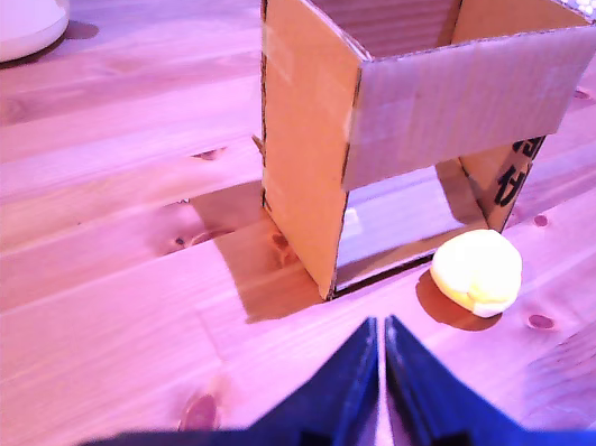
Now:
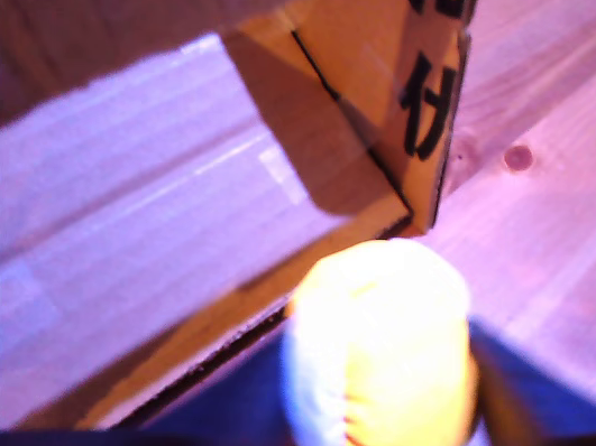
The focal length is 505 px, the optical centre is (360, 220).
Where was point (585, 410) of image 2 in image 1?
on the gripper
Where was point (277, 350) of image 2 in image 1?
on the gripper
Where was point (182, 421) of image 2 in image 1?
on the gripper
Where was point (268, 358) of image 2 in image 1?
on the gripper
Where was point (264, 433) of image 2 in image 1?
on the gripper
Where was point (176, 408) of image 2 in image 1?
on the gripper
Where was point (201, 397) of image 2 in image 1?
on the gripper
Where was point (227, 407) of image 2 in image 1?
on the gripper
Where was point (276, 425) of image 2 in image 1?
on the gripper
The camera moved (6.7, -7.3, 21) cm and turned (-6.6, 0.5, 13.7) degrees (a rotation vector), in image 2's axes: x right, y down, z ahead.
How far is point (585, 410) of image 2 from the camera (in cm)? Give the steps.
In image 1: it moves with the camera, so can't triangulate
Depth by eye ≈ 8.4 cm
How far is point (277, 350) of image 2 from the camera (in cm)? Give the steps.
In image 1: it moves with the camera, so can't triangulate
Depth by eye ≈ 11.9 cm
